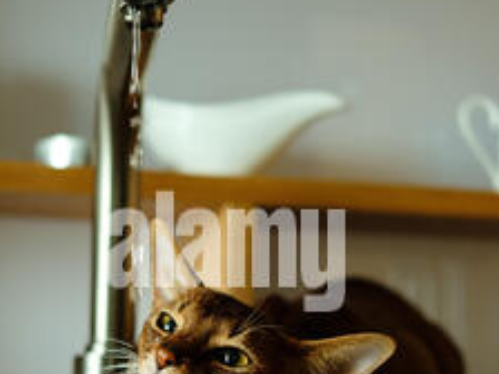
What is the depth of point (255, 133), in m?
1.10
